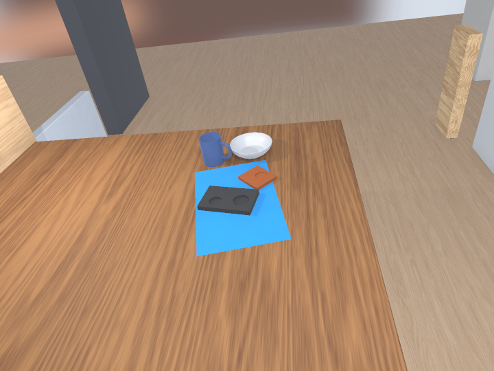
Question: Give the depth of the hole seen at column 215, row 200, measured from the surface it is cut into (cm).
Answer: 0.7 centimeters

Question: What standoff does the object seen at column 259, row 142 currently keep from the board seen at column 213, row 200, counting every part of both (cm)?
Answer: 13.3 centimeters

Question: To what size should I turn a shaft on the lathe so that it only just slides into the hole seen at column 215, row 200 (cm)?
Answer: 3.5 centimeters

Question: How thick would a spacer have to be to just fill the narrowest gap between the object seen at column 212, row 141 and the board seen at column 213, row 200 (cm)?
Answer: 11.3 centimeters

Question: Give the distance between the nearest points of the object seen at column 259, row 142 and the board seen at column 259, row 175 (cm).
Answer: 3.1 centimeters

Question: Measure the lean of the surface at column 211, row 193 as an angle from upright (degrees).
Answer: 90°

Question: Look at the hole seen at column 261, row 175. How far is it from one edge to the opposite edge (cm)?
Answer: 3.5 centimeters

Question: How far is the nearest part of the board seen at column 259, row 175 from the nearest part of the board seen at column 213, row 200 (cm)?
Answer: 1.0 centimeters

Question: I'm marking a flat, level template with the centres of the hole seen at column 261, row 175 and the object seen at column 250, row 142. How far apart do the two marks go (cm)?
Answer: 14.3 centimeters

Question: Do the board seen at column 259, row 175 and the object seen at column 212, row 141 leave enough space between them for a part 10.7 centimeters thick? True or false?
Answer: false

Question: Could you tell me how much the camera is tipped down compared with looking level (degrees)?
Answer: 36°

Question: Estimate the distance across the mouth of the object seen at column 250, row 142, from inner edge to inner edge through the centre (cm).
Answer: 12.9 centimeters

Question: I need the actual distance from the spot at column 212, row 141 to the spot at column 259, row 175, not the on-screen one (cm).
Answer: 20.4 centimeters

